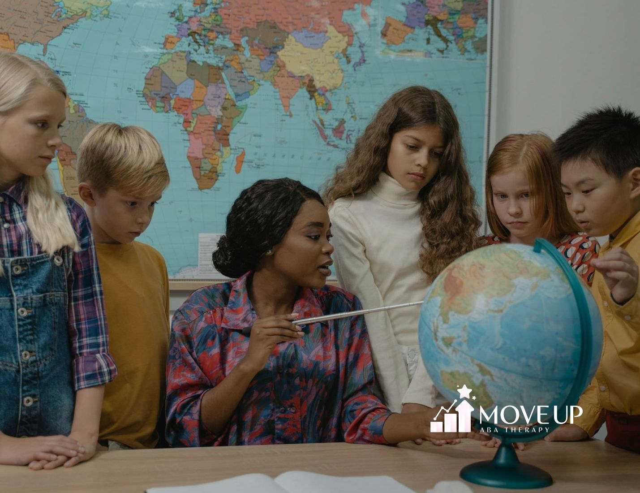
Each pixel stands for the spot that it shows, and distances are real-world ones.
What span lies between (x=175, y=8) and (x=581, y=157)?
5.76ft

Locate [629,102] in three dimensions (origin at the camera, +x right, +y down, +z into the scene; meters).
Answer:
(1.33, -0.61, 2.87)

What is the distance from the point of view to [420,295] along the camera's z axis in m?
1.85

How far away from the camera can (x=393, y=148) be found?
6.39ft

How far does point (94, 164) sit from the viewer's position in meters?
1.77

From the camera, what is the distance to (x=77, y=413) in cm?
139

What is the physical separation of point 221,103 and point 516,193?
1.35m

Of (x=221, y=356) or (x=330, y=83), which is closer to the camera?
(x=221, y=356)

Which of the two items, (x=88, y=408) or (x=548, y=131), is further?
(x=548, y=131)

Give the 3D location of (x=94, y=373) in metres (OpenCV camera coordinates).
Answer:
(-0.48, 0.27, 1.42)

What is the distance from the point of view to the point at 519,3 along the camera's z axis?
299 cm

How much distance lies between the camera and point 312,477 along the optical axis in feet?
3.80

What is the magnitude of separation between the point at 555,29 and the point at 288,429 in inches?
89.0

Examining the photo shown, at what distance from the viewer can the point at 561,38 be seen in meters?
2.96

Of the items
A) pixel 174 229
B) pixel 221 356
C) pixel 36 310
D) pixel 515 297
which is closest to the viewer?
pixel 515 297

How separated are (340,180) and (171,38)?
1.10m

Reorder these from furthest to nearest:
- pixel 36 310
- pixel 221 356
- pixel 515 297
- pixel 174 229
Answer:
pixel 174 229 > pixel 221 356 > pixel 36 310 > pixel 515 297

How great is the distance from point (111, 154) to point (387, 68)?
1514mm

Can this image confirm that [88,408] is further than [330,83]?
No

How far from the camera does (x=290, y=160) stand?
281cm

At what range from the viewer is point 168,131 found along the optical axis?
2662 millimetres

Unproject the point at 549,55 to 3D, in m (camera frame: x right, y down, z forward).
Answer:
(1.02, -0.85, 2.98)

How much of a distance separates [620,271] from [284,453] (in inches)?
28.8
